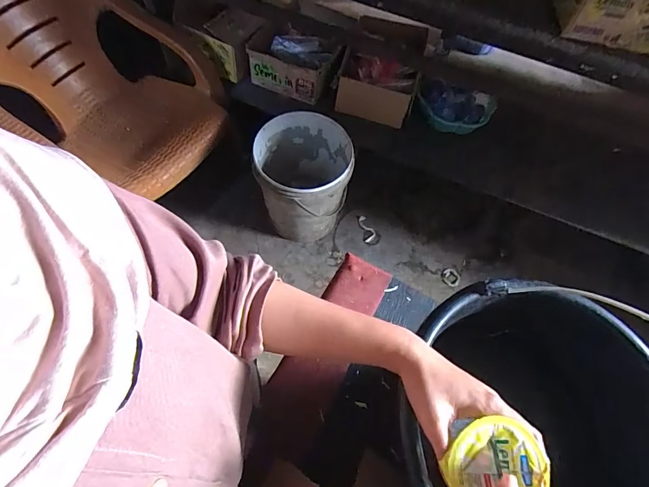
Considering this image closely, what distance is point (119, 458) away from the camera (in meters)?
0.20

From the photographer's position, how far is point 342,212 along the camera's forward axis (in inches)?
57.22

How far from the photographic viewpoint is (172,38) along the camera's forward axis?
1.13m

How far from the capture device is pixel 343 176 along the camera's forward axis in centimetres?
110.1

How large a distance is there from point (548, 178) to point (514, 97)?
297mm

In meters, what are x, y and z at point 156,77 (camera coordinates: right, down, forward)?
(-0.562, -0.554, 1.260)

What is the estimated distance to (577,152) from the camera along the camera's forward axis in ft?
3.76

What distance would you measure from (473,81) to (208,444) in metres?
1.20

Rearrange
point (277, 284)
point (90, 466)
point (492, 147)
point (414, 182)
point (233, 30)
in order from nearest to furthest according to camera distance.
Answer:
point (90, 466) < point (277, 284) < point (233, 30) < point (492, 147) < point (414, 182)

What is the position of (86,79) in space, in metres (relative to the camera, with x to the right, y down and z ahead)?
(-0.749, -0.516, 1.187)

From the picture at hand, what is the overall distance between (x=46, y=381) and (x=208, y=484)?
0.16 meters

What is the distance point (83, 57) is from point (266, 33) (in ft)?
1.88

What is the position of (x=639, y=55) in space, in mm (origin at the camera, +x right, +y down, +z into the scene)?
(652, -389, 781)

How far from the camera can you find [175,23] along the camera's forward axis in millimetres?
1165

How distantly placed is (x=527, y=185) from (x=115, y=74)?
140.1 cm

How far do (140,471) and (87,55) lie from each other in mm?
1353

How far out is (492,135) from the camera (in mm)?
1226

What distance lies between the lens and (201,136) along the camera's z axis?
1.15 metres

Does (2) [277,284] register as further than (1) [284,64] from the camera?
No

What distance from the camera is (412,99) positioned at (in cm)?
119.8

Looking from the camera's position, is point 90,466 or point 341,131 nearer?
point 90,466

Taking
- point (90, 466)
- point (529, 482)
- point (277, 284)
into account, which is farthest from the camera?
point (277, 284)

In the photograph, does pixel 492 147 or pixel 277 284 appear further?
pixel 492 147
